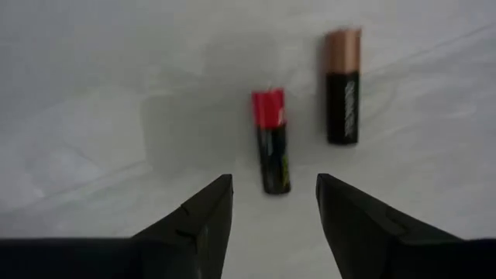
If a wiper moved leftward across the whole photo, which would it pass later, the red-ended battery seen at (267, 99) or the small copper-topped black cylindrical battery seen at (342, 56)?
the red-ended battery
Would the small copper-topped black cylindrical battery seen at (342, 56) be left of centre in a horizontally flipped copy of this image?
yes
